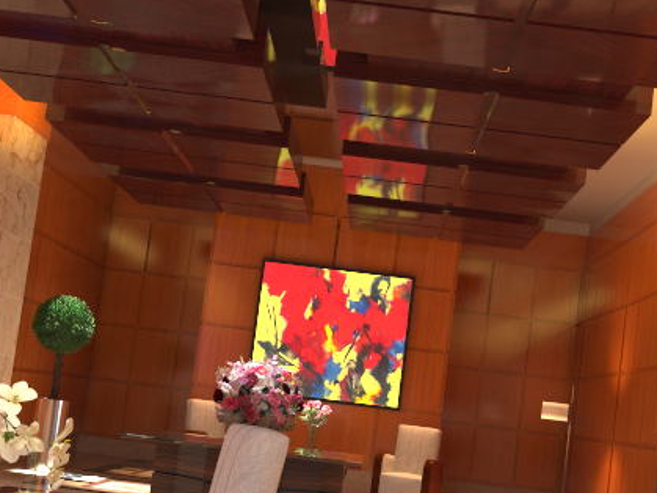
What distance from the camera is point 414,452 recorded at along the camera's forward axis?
17.2m

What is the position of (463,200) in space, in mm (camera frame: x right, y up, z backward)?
(1354, 464, -13895)

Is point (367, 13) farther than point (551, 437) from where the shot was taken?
No

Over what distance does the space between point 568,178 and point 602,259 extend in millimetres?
6377

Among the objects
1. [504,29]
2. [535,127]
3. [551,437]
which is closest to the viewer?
[504,29]

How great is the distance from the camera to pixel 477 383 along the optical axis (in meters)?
20.0

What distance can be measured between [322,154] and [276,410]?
26.3ft

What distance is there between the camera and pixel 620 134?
10.0 meters

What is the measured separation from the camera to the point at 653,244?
15.0 meters

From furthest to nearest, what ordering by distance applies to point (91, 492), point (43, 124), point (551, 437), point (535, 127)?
point (551, 437), point (43, 124), point (91, 492), point (535, 127)

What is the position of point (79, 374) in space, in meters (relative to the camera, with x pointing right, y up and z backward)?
(-3.47, -1.78, -19.50)

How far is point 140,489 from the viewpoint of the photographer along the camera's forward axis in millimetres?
14483

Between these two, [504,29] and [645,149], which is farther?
[645,149]

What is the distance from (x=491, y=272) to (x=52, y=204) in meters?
6.69

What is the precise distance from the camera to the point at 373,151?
1226 cm

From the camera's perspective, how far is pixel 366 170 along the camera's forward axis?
12.9 m

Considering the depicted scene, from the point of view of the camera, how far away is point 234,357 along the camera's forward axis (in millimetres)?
17981

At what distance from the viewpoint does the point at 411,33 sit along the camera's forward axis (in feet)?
26.5

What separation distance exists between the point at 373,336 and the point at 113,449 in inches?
182

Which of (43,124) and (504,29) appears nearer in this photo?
(504,29)

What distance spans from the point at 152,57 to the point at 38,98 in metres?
2.28

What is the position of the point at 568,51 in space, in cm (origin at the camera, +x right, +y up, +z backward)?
(139, 113, -801)

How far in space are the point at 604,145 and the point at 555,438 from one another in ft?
33.3
